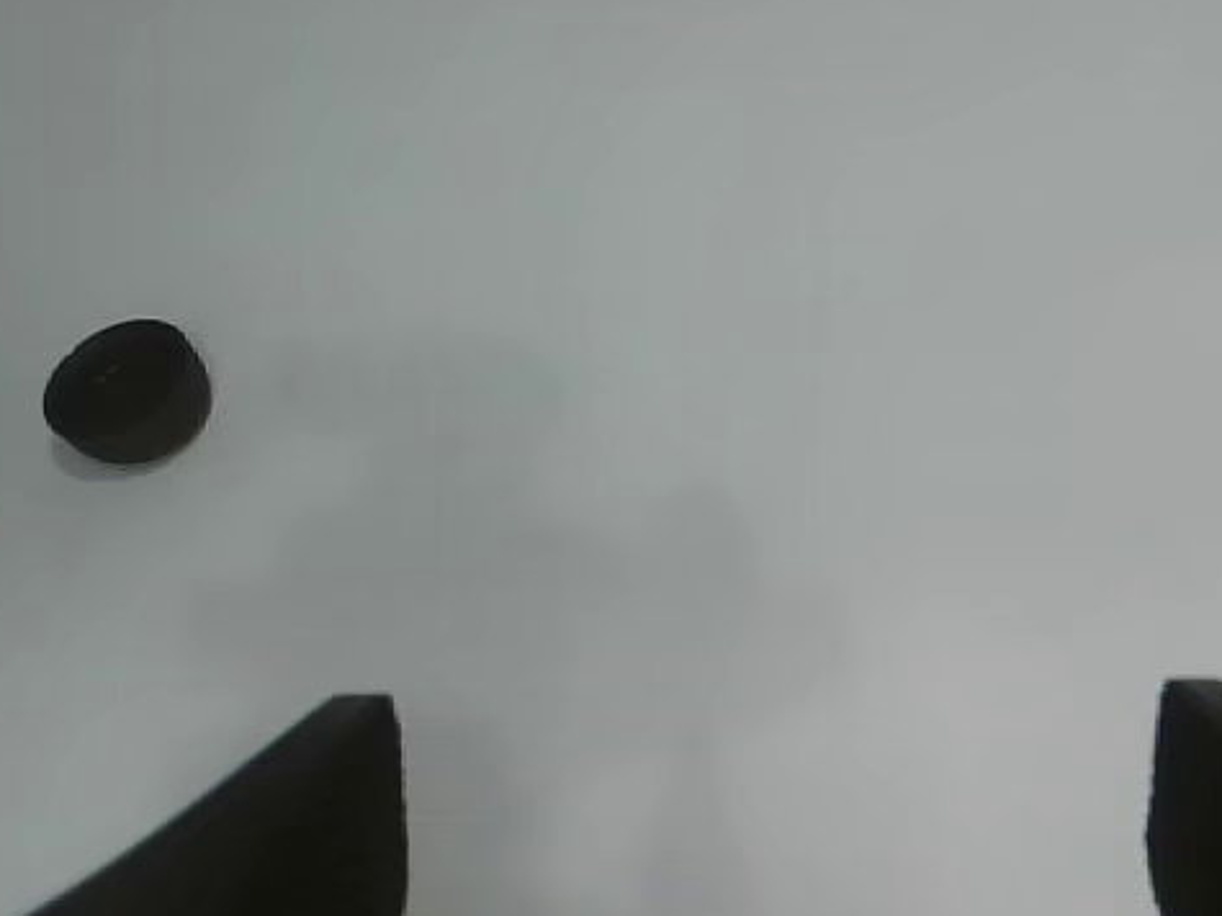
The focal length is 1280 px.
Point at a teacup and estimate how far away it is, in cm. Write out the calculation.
Location: (129, 392)
Endpoints: (78, 449), (187, 340)
Size in pixels = √((187 - 78)² + (449 - 340)²) = 154 px
Actual size ≈ 4.8 cm
Depth = focal length × actual size / size in pixels = 1280 × 4.8 / 154 = 39.9 cm
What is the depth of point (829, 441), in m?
0.41
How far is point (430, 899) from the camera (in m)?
0.09
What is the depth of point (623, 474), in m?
0.41
